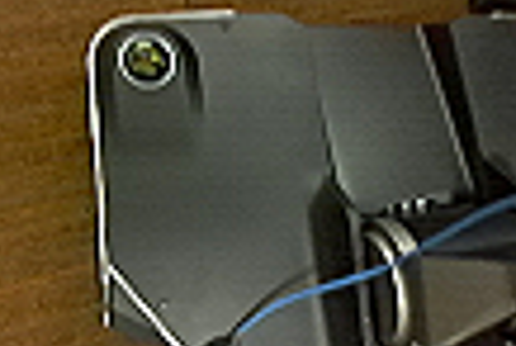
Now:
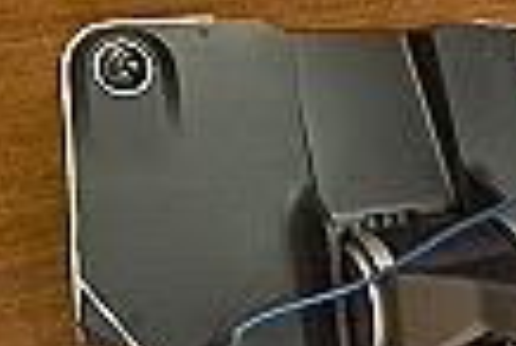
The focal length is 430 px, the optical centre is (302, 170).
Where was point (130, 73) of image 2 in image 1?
[153, 65]
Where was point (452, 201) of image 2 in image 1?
[471, 190]
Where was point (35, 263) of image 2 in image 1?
[60, 256]
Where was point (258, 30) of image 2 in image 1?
[277, 25]
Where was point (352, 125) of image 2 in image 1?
[371, 117]
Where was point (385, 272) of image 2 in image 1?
[409, 257]
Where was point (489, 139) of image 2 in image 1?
[508, 130]
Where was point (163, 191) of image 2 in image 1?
[187, 180]
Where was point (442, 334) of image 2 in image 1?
[466, 315]
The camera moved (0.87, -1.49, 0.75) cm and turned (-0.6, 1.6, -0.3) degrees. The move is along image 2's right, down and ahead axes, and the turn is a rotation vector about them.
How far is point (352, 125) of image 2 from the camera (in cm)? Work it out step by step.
In image 1: (371, 117)
Lens distortion: small
Without the rotation = (371, 117) rotated by (0.6, -1.6, 0.3) degrees = (359, 113)
Shift in y = 113 - 125 = -12 px
Pixels from centre = 113 - 170 = -57 px
Depth = (focal length · move down - pixels from centre · move ahead) / shift = (430 · (-1.49) - (-57) · 0.75) / (-12) = (-640.7 - (-42.75)) / (-12) = -597.95 / (-12) = 49.8 cm
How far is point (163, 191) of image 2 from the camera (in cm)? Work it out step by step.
In image 1: (187, 180)
Lens distortion: small
Without the rotation = (187, 180) rotated by (0.6, -1.6, 0.3) degrees = (174, 175)
Shift in y = 175 - 191 = -16 px
Pixels from centre = 175 - 170 = 5 px
Depth = (focal length · move down - pixels from centre · move ahead) / shift = (430 · (-1.49) - 5 · 0.75) / (-16) = (-640.7 - 3.75) / (-16) = -644.45 / (-16) = 40.3 cm
